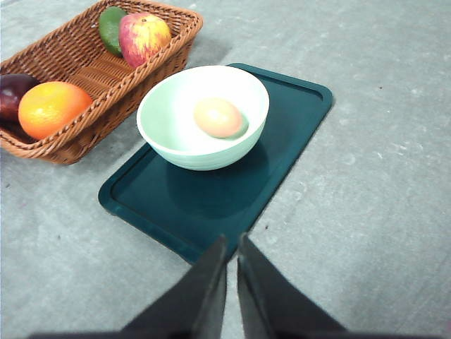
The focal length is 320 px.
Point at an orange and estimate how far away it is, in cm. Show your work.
Location: (52, 104)
Endpoints: (21, 126), (77, 86)
Size in pixels = √((77 - 21)² + (126 - 86)²) = 69 px
True size ≈ 7.3 cm
Depth = focal length · true size / size in pixels = 320 · 7.3 / 69 = 33.9 cm
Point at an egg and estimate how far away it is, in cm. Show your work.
Location: (218, 118)
Endpoints: (194, 117), (242, 117)
Size in pixels = 242 - 194 = 48 px
True size ≈ 5.4 cm
Depth = focal length · true size / size in pixels = 320 · 5.4 / 48 = 36.0 cm
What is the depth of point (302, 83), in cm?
40.9
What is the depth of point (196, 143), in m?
0.36
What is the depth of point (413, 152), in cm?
33.5
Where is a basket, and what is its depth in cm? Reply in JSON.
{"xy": [71, 54], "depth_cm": 46.2}
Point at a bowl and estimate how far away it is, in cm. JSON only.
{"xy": [165, 119], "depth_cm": 35.5}
